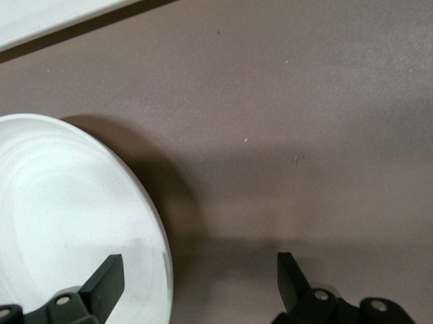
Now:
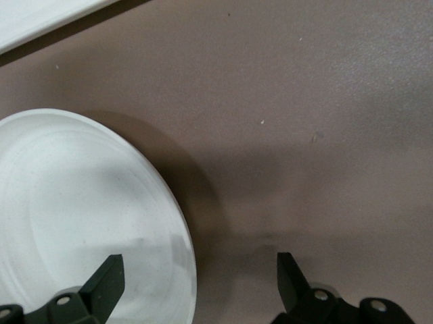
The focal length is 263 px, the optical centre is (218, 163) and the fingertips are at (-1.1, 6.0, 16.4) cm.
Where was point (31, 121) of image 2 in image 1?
[17, 124]
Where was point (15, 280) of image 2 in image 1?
out of view
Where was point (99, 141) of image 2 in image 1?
[85, 147]
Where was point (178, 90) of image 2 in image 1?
[166, 102]
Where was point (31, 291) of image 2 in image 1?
[13, 292]
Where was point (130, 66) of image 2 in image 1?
[119, 75]
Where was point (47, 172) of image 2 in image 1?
[32, 174]
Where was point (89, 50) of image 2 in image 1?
[80, 56]
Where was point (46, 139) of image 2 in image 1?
[33, 142]
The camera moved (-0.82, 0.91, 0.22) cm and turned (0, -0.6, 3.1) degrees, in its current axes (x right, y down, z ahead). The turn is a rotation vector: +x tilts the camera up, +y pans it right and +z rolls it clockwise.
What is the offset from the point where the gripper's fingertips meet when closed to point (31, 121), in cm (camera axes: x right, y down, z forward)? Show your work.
Match in image 1: (17, 124)
Lens distortion: small
With the camera's turn undone = (17, 124) rotated by (0, 0.6, -3.1) degrees = (20, 135)
Shift in y = 135 − 121 = 14 px
Pixels from centre = 135 − 163 = -28 px
Depth = (focal length × move down − pixels from centre × move ahead) / shift = (263 × 0.91 − (-28) × 0.22) / 14 = (239.33 − (-6.16)) / 14 = 245.49 / 14 = 17.5 cm
Right of the camera ≈ -12.6 cm
Down from the camera ≈ -2.8 cm
Offset = (right, down, depth) − fingertips = (-12.6, -2.8, 17.5) − (-1.1, 6.0, 16.4) = (-11.5, -8.8, 1.1) cm
Would the fingertips close on that exact spot? no
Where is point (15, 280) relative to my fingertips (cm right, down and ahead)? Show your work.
Match in image 1: out of view, so can't triangulate
Depth by eye ≈ 20.8 cm
Right of the camera ≈ -16.2 cm
Down from the camera ≈ 9.4 cm
Offset = (right, down, depth) − fingertips = (-16.2, 9.4, 20.8) − (-1.1, 6.0, 16.4) = (-15.1, 3.4, 4.4) cm
Would the fingertips close on that exact spot? no
